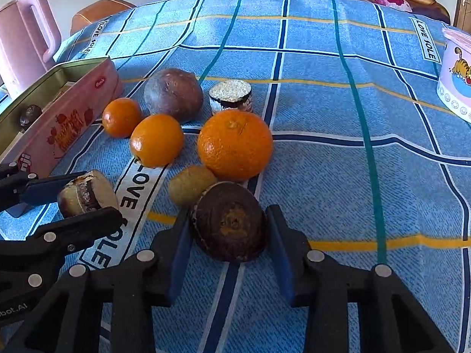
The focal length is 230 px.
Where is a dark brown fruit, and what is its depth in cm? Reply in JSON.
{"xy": [228, 217], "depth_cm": 10.4}
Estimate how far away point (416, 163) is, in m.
0.127
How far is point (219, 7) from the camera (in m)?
0.333
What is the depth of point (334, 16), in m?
0.279
